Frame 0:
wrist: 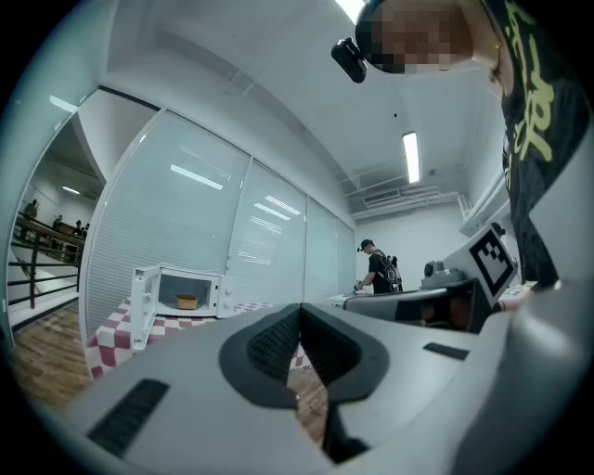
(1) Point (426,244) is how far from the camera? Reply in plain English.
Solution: 2.64 m from the camera.
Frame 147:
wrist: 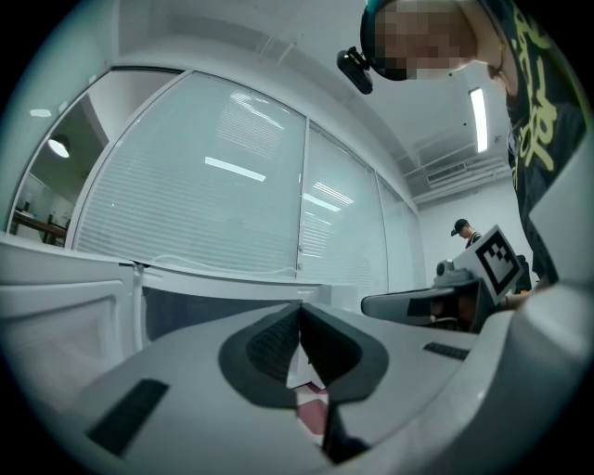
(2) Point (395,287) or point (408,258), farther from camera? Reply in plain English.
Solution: Point (408,258) lies farther out.
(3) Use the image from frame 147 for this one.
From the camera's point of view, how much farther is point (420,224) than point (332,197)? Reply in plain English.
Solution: 1.63 m behind.
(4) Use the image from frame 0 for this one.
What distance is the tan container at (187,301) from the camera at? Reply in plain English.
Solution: Estimated at 0.56 m.
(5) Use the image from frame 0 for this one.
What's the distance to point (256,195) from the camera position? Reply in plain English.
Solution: About 1.46 m from the camera.
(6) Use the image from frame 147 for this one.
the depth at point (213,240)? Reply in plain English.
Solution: 0.51 m or so.
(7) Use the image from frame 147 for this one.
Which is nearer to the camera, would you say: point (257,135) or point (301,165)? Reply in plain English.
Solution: The closer one is point (257,135).
